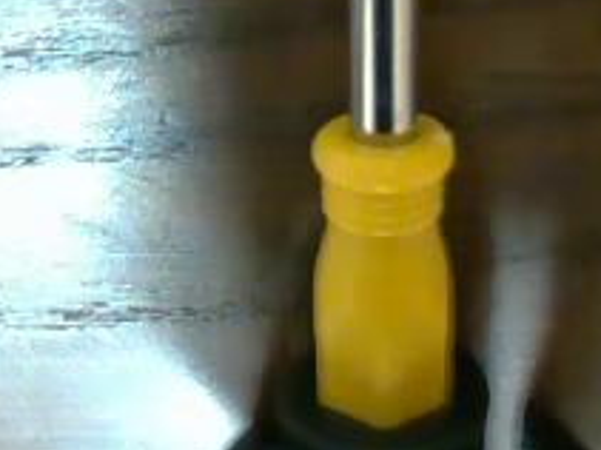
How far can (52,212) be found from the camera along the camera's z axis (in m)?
0.085

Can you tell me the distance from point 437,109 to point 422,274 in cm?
1.4

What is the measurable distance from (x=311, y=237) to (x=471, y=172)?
0.61 inches

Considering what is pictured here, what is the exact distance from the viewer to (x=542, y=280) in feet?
0.277

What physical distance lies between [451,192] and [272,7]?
2.2 centimetres

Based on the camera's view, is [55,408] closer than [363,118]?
No

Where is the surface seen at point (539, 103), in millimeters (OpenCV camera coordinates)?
(20, -10, 75)

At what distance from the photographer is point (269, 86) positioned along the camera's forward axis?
0.076 meters

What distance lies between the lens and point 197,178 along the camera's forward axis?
0.082 metres

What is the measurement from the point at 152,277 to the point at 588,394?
0.145ft

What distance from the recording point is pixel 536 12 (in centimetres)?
7.1

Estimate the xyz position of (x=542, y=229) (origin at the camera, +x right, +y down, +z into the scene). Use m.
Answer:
(0.022, 0.000, 0.082)

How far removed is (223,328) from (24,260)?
1.9 cm

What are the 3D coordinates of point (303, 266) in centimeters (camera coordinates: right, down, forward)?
(0.1, 0.4, 8.6)

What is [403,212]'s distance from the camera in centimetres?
7.1

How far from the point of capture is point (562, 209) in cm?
8.0

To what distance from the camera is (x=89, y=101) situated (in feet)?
0.257

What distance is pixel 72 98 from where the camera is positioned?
3.09 inches

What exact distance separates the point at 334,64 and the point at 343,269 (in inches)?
0.65
